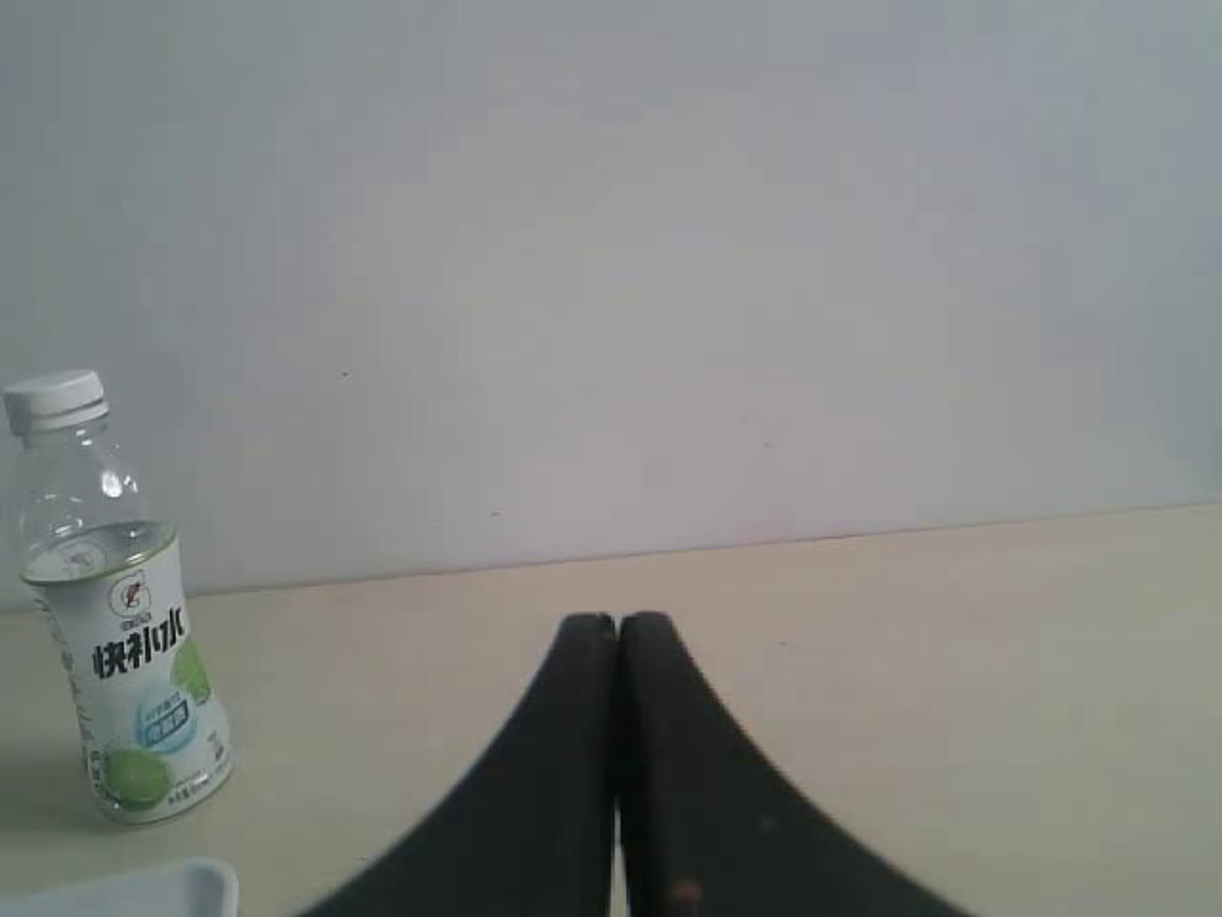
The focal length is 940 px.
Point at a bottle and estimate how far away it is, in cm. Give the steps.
Location: (100, 558)
Opposite edges: (38, 378), (183, 809)
Span in pixels = √((183 − 38)² + (809 − 378)²) = 455 px
Real span ≈ 22.7 cm
Distance from the camera = focal length × real span ÷ span in pixels = 940 × 22.7 ÷ 455 = 46.9 cm
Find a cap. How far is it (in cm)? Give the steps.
Location: (62, 400)
Opposite edges: (50, 376), (60, 426)
Span in pixels = √((60 − 50)² + (426 − 376)²) = 51 px
Real span ≈ 2.4 cm
Distance from the camera = focal length × real span ÷ span in pixels = 940 × 2.4 ÷ 51 = 44.2 cm
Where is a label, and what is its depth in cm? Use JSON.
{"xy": [155, 725], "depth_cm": 46.7}
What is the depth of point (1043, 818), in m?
0.426
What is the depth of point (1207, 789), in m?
0.431
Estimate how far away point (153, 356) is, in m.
0.677
